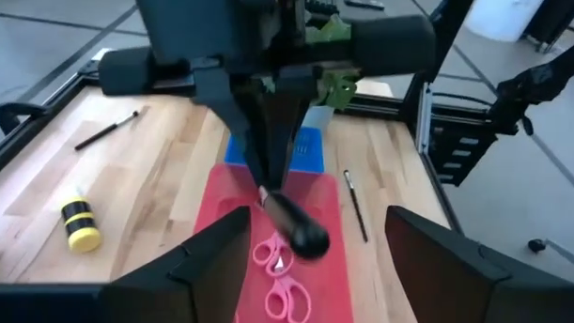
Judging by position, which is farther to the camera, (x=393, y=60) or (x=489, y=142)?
(x=489, y=142)

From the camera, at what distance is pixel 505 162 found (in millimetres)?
2032

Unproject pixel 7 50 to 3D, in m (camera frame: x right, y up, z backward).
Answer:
(-2.158, 0.861, -2.386)

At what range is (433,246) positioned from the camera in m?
0.076

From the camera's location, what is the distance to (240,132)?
18.6cm

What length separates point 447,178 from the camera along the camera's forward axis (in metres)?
0.807

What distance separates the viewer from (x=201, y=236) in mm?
80

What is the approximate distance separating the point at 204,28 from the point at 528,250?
1942 millimetres

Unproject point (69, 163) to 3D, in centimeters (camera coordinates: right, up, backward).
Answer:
(-35.6, -0.4, -50.2)

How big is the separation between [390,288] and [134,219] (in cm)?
37.3

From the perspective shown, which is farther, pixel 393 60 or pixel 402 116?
pixel 402 116

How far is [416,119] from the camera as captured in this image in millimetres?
681

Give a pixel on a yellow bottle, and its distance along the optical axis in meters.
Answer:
[79,225], 0.388 meters

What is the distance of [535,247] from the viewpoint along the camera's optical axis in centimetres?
148.9

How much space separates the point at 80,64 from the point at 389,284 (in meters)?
2.765

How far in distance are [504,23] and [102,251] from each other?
4655 millimetres

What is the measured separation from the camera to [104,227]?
425mm

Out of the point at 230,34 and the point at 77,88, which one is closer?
the point at 230,34
